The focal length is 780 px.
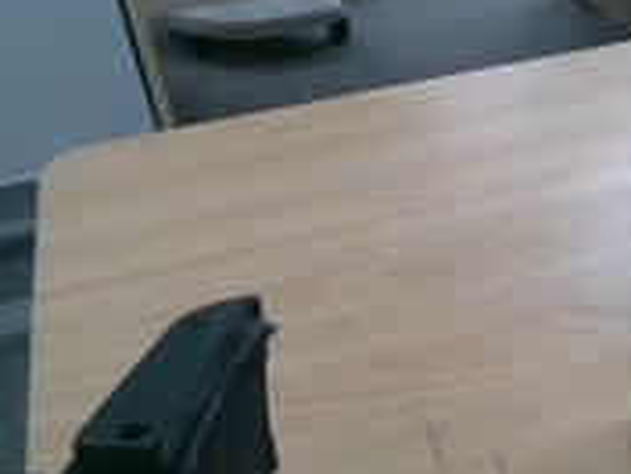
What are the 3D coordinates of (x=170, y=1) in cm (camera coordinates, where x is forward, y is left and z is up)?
(141.5, 24.3, 40.0)

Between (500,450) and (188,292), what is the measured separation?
0.553ft

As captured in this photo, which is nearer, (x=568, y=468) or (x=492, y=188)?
(x=568, y=468)

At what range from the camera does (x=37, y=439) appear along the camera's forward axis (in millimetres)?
315

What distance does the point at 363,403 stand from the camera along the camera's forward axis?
1.009 feet

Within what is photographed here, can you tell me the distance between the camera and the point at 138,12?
139.8cm

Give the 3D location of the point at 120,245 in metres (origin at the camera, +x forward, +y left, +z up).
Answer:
(0.412, 0.098, -0.005)

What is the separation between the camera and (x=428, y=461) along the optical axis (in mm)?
281

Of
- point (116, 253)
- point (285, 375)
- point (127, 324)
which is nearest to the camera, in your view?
point (285, 375)

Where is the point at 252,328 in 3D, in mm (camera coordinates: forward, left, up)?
(98, 8, -11)

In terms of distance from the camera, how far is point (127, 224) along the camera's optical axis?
42.7 cm

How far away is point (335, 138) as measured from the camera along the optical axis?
18.63 inches

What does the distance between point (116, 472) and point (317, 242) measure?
32.6 centimetres

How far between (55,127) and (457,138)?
1.149 metres

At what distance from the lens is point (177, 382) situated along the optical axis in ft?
0.267

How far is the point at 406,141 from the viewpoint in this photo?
462 millimetres

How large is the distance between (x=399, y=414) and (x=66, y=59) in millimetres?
1244

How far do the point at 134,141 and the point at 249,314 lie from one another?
1.354ft

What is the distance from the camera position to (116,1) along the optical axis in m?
1.373

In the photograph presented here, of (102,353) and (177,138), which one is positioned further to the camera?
(177,138)

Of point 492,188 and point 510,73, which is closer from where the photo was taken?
point 492,188

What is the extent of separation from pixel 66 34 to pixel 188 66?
0.613 meters

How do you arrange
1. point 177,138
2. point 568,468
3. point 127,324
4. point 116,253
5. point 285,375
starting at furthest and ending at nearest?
point 177,138
point 116,253
point 127,324
point 285,375
point 568,468
